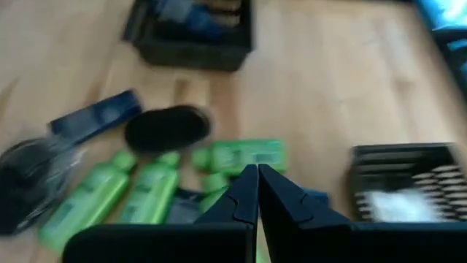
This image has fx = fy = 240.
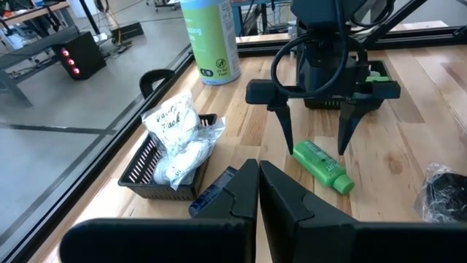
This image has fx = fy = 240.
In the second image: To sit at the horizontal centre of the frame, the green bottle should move left.
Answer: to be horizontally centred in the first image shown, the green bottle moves right.
